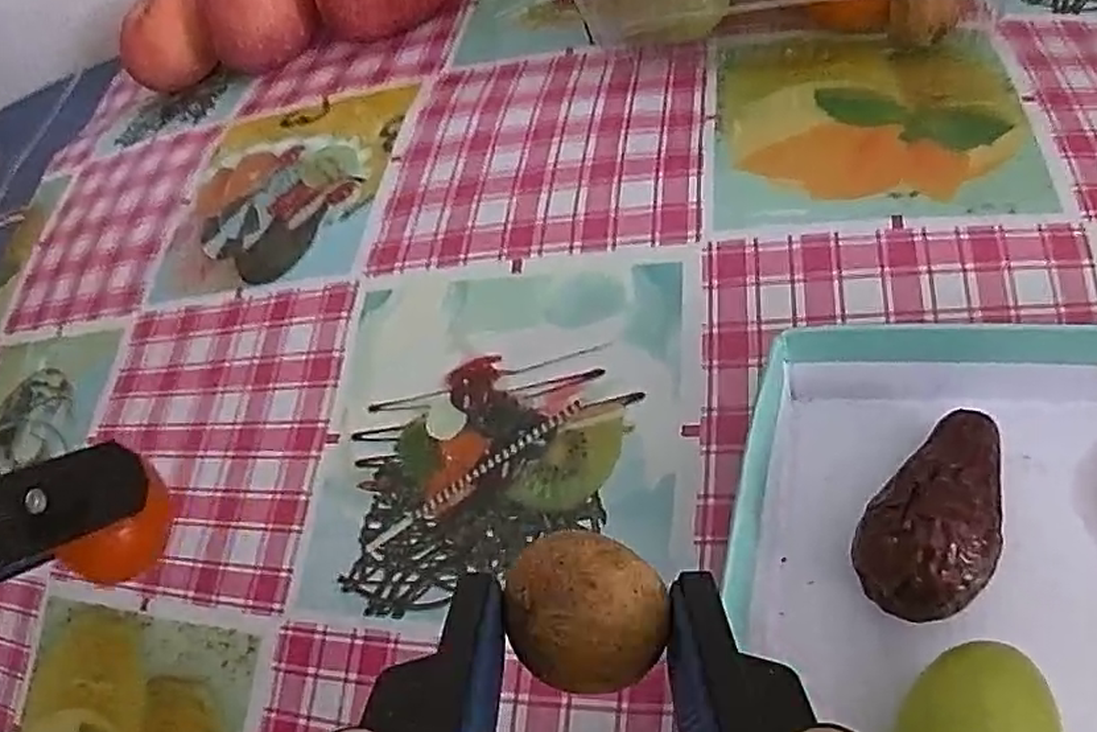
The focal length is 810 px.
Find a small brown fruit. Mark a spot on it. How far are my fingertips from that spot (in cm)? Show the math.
Where the fingertips would meet: pixel (582, 612), depth ≈ 12.9 cm
Small brown fruit: pixel (582, 599), depth ≈ 10.6 cm
Forward = object depth − fingertip depth = 10.6 − 12.9 = -2.3 cm
Right of the fingertips ≈ 0.0 cm
Down from the fingertips ≈ -0.9 cm
Distance = √(forward² + right² + down²) = √((-2.3)² + 0.0² + (-0.9)²) = 2.5 cm
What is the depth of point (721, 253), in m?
0.24
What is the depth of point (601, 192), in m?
0.27
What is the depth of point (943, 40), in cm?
27.0
